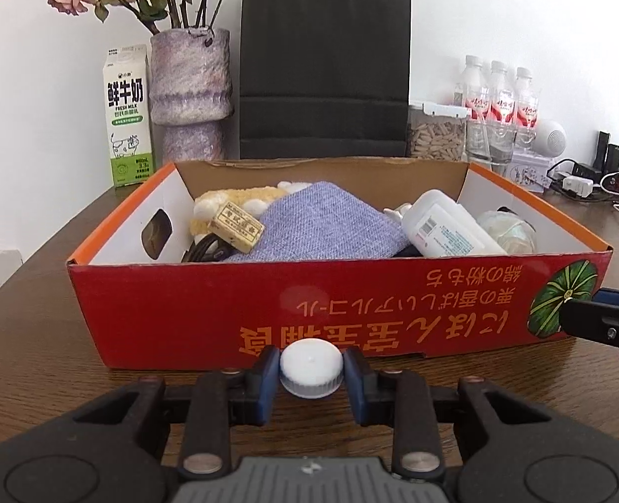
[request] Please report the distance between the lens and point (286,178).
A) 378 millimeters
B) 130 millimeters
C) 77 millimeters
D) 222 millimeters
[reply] A
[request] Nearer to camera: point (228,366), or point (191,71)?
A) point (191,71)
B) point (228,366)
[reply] B
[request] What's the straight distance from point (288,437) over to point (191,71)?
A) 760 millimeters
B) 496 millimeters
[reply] B
